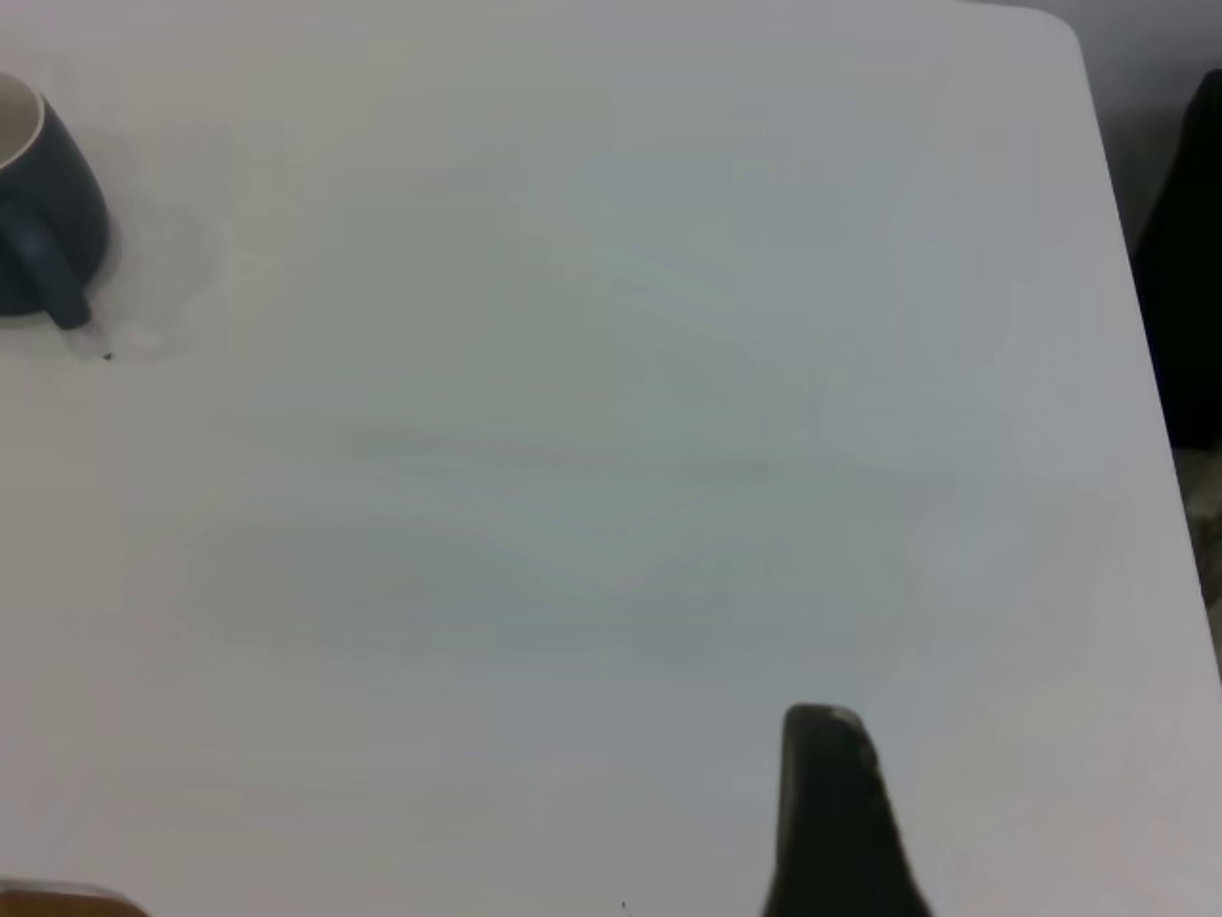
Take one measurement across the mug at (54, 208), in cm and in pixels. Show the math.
True size ≈ 9.3 cm
Opposite edges: (54, 111), (54, 319)
Size in pixels = 319 - 111 = 208 px
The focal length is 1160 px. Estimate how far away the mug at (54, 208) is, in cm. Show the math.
Distance from the camera = focal length * true size / size in pixels = 1160 * 9.3 / 208 = 51.9 cm
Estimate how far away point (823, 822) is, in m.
0.100
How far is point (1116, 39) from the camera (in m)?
0.861
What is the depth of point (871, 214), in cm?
62.3
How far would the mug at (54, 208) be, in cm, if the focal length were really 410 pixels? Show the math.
Distance from the camera = focal length * true size / size in pixels = 410 * 9.3 / 208 = 18.3 cm
